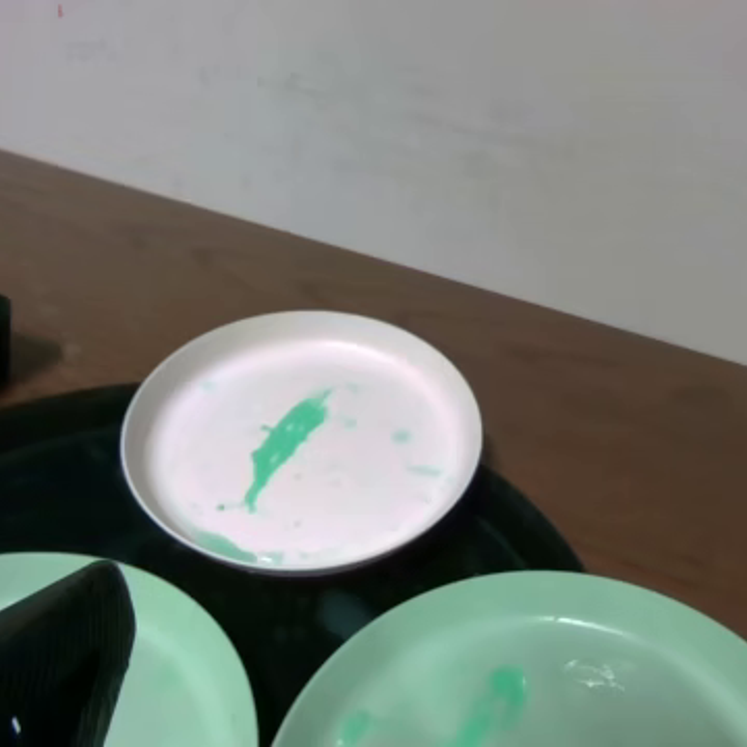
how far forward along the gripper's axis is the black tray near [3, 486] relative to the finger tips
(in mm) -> 196
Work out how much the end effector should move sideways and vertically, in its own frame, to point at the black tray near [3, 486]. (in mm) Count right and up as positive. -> (-217, -113)
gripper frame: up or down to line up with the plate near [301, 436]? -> down
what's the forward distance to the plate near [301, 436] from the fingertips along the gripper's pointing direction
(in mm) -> 244
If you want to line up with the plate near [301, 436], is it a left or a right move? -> left
